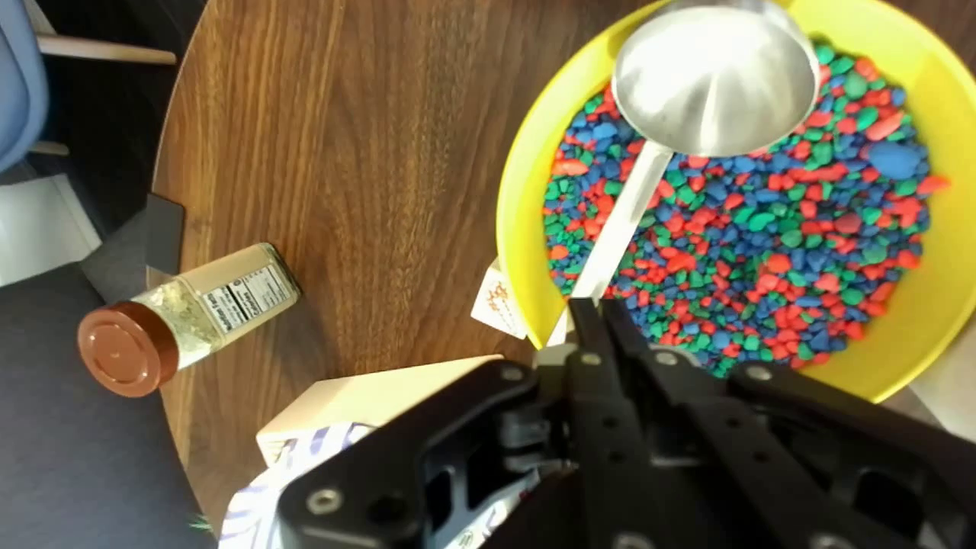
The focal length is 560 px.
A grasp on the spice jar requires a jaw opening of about 4.1 centimetres.
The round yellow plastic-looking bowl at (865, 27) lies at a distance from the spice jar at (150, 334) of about 30.4 centimetres.
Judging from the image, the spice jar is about 11.2 centimetres long.
